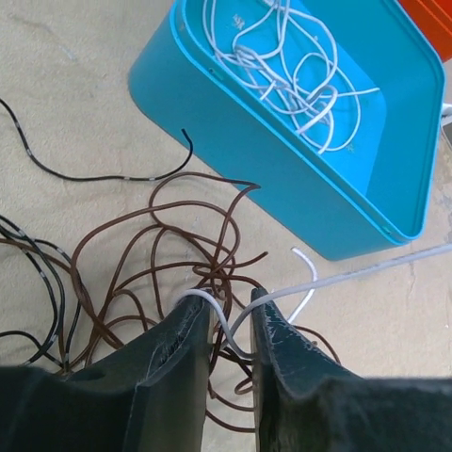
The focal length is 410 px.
Input: In the photo, is the teal bin near (346, 197) further right or further left than the orange box near (443, 18)?
Output: left
Input: For the teal bin near (346, 197) to reach the orange box near (443, 18), which depth direction relative to the camera is needed: farther or closer?
Output: farther
Input: Toward the orange box near (443, 18), does the teal bin near (346, 197) need to move up or down in the image?
Output: up
